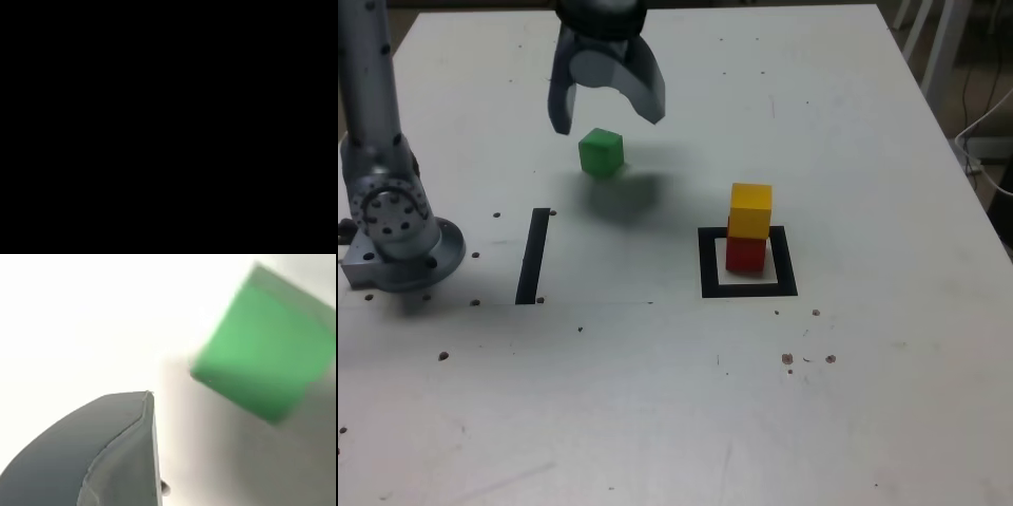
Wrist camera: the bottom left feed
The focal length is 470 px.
> check: width of the green cube at (269, 345) < 64 millimetres? (yes/no)
Yes
> How far off is the green cube at (269, 345) from whoever took this picture, in mm? Just the number.
161
